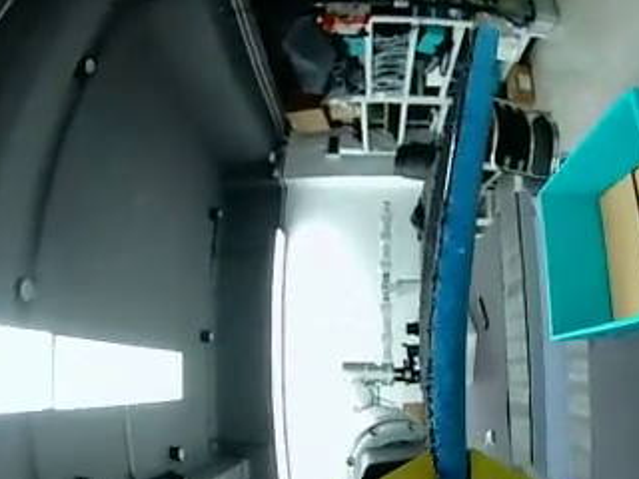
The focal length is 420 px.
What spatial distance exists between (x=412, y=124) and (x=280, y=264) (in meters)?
2.306

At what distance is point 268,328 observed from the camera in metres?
4.961

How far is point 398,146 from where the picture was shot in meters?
4.815

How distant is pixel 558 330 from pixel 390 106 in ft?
13.625

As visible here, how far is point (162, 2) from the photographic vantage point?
9.290 feet

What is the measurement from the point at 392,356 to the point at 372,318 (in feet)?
2.628

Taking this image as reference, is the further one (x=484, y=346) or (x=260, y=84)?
(x=260, y=84)

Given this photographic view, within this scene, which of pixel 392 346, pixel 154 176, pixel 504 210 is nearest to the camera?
pixel 504 210

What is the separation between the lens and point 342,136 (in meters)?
5.337

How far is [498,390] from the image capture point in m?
1.454

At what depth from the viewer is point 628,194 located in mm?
597

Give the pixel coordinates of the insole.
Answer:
(462,206)

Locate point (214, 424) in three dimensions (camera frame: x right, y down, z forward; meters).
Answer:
(-1.405, 2.129, 4.692)

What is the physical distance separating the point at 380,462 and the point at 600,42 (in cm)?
265.4

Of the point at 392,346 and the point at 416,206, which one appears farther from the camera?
the point at 416,206

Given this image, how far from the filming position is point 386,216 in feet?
14.175

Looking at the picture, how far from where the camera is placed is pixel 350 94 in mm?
3984

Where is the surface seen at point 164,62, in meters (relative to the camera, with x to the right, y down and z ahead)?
(-1.526, -1.604, 3.459)
